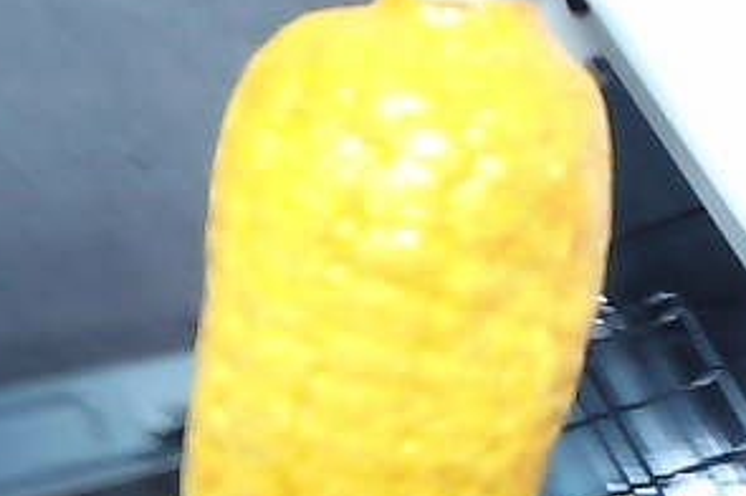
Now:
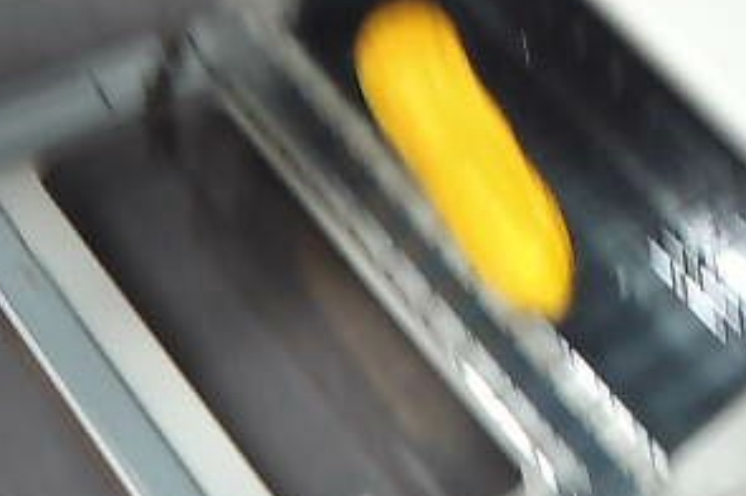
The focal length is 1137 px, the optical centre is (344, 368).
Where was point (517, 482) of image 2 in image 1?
out of view
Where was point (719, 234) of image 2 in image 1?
out of view
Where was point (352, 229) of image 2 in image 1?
out of view
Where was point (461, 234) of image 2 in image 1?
out of view
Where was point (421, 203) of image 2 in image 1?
out of view
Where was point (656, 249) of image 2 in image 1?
out of view
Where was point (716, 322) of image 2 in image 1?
out of view
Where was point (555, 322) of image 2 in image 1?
out of view
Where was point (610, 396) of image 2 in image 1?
out of view
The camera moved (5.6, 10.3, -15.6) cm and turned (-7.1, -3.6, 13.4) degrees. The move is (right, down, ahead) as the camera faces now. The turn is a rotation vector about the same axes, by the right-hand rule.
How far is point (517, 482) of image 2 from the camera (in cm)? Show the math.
In image 1: out of view, so can't triangulate
Depth by eye ≈ 47.8 cm
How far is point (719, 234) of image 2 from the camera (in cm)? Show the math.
In image 1: out of view, so can't triangulate
Depth by eye ≈ 33.7 cm
